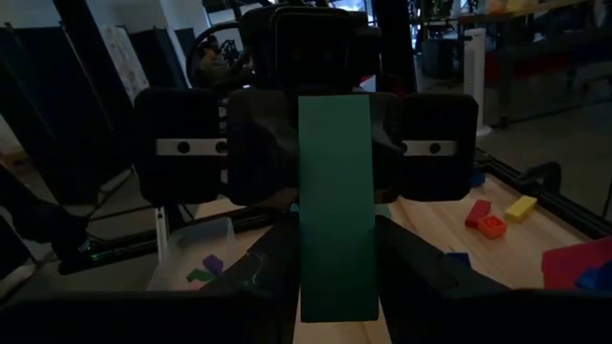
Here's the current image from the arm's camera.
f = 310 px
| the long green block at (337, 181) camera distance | 3.8 in |
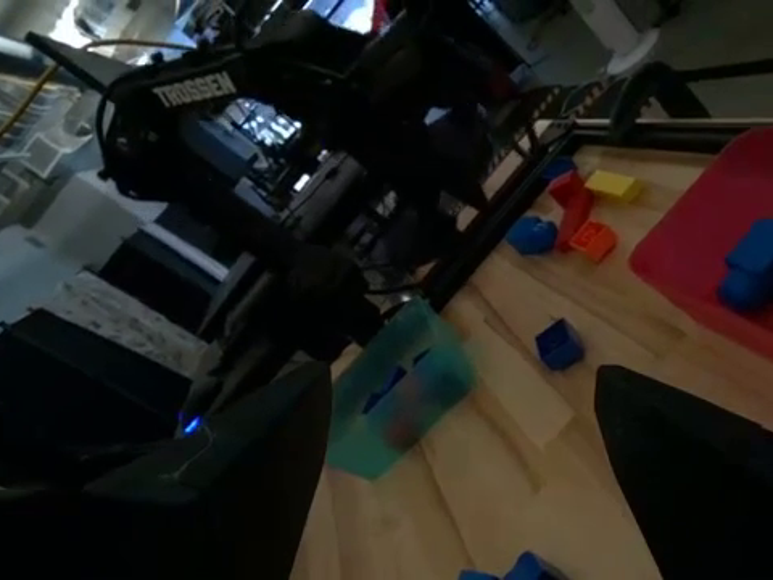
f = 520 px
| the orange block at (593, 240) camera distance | 19.2 in |
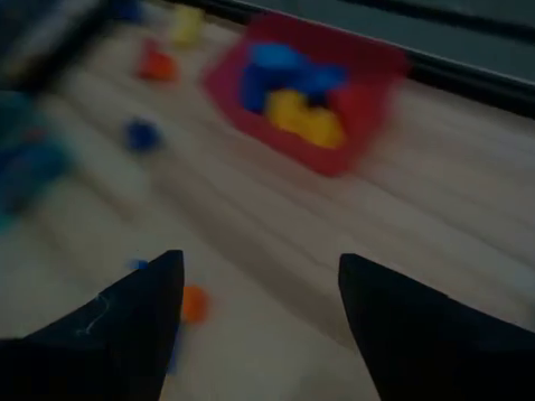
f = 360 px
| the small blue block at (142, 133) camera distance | 17.9 in |
